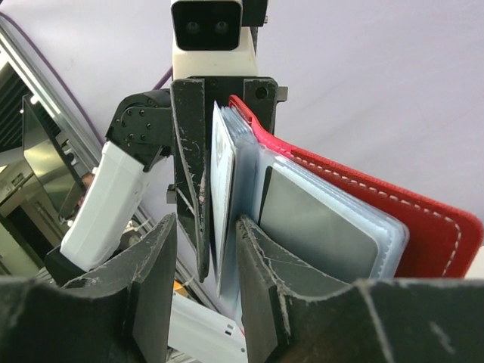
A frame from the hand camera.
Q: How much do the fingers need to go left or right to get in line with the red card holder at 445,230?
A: Right: 70 millimetres.
